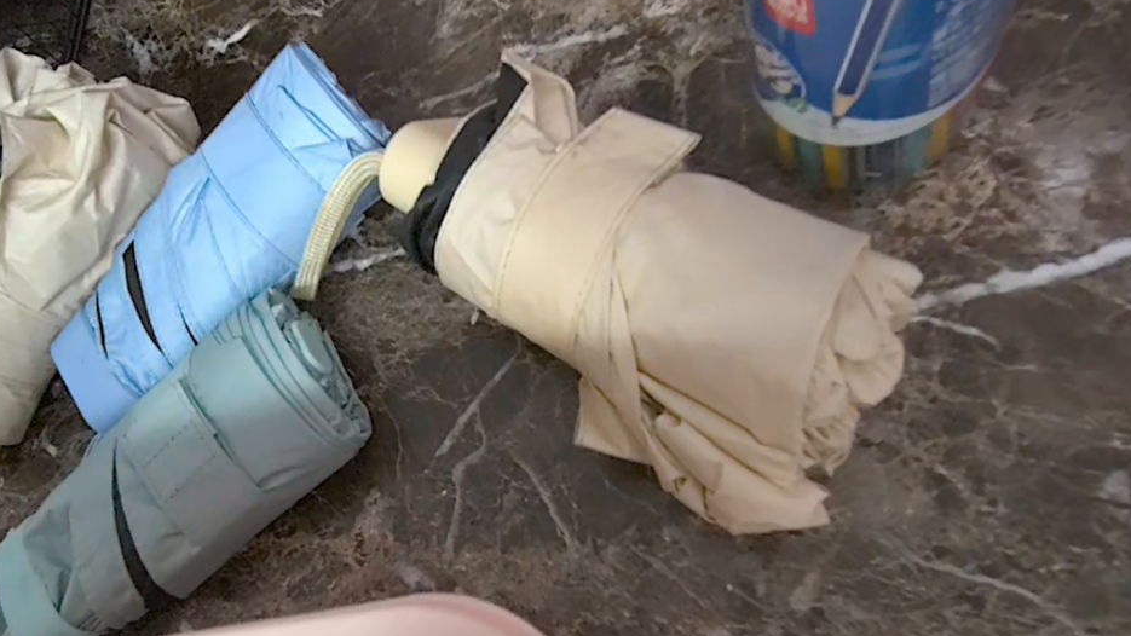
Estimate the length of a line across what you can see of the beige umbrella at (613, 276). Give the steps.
Physical span: about 15.8 cm
Edge pixels: (390, 145), (855, 418)
Apparent span = sqrt((855 - 390)^2 + (418 - 145)^2) = 539 px
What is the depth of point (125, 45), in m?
0.39
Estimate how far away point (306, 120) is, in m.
0.29
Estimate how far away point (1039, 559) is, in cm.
22.3
